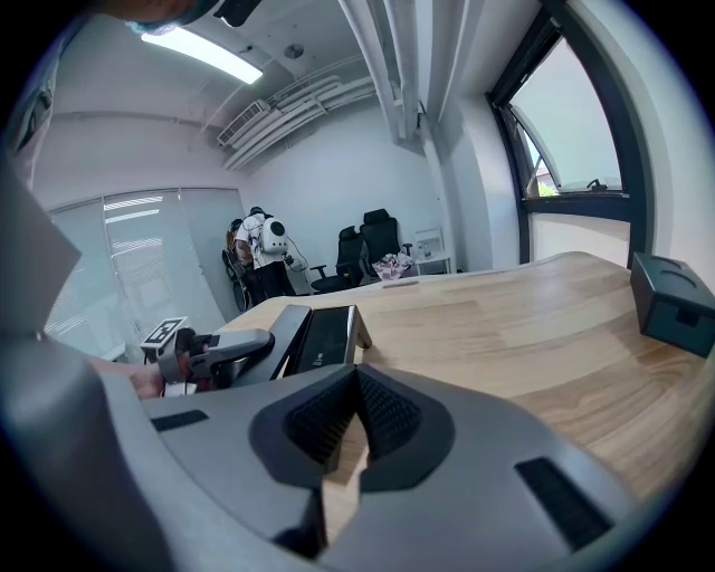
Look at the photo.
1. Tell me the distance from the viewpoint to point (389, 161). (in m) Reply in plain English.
The depth is 2.02 m.
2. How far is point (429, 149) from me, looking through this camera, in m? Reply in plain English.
The camera is 1.44 m from point (429, 149).
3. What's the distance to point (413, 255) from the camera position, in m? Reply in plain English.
About 2.02 m.
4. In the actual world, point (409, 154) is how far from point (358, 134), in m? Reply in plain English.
It comes to 0.80 m.
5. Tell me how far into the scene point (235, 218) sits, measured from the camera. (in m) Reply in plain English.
Estimated at 2.57 m.
